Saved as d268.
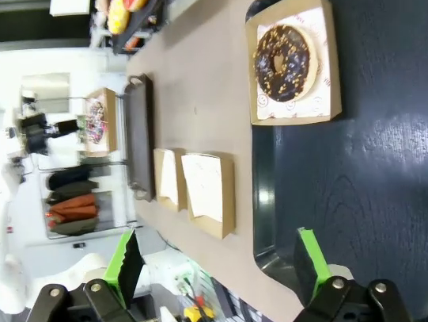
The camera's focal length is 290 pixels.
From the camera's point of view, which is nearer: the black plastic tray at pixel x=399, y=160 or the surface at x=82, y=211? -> the black plastic tray at pixel x=399, y=160
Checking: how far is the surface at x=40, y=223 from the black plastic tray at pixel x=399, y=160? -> Around 4354 mm.
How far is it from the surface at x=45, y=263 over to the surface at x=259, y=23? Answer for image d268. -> The distance is about 4481 mm.
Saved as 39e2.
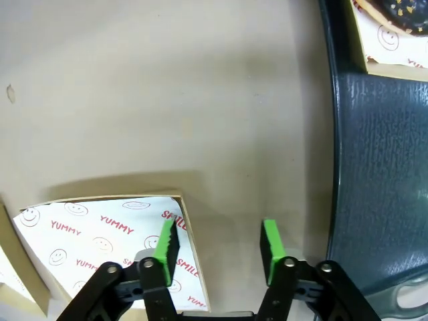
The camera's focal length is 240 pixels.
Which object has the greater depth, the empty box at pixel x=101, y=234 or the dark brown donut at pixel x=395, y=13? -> The empty box is further.
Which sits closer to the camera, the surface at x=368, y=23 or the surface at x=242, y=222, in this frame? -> The surface at x=368, y=23 is nearer the lens.
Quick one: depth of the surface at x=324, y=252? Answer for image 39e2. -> The surface at x=324, y=252 sits about 168 mm away.
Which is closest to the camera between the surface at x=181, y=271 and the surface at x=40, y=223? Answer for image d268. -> The surface at x=181, y=271 is nearer the lens.
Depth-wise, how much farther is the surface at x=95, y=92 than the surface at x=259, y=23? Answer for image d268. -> That's about 241 mm.
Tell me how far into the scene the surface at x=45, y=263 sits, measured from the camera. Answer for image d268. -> Roughly 3592 mm from the viewpoint.
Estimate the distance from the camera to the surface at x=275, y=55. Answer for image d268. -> Depth: 327 mm.
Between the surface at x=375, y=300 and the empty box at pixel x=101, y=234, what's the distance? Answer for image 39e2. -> ~256 mm
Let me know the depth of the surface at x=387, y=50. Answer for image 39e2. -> About 104 mm from the camera.
